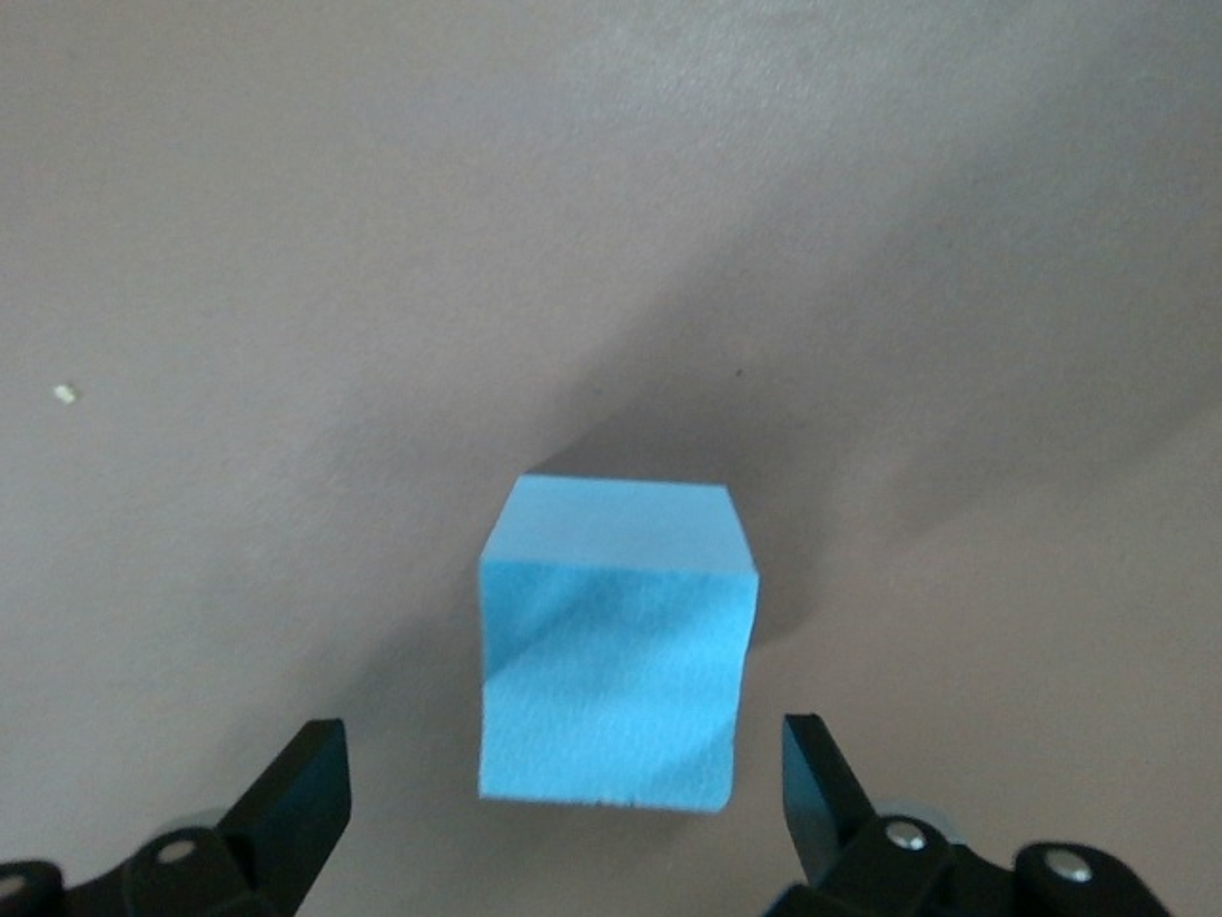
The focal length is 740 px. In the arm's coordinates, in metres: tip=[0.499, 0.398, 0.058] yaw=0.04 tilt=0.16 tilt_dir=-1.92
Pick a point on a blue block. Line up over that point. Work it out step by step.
Blue block: pixel (615, 658)
Spot straight below the gripper: (567, 730)
Gap right in the image ≈ 0.011 m
Gap up in the image ≈ 0.026 m
Image right, in the arm's axes = (cos(yaw), sin(yaw)) = (cos(0.04), sin(0.04)) = (0.999, 0.040)
Image up, in the arm's axes = (-sin(yaw), cos(yaw)) = (-0.040, 0.999)
Move = gap right × image right + gap up × image up = 0.011 × (0.999, 0.040) + 0.026 × (-0.040, 0.999) = (0.010, 0.026) m
New position = tip + move = (0.499, 0.398) + (0.010, 0.026) = (0.509, 0.424) m
Length of the move = √(0.010² + 0.026²) = 0.028 m
Lined up already (within 0.02 m)? 0.028 ≥ 0.02, so no
